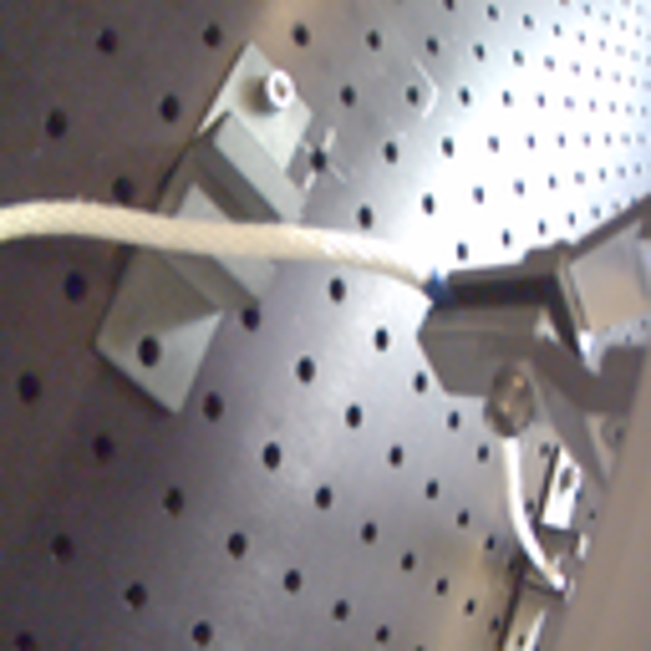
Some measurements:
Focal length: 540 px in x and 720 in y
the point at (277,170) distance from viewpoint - 14 centimetres.
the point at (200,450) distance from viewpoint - 16 centimetres.
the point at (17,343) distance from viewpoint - 12 centimetres.
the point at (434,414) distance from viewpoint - 22 centimetres.
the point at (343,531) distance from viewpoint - 19 centimetres.
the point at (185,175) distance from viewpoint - 15 centimetres.
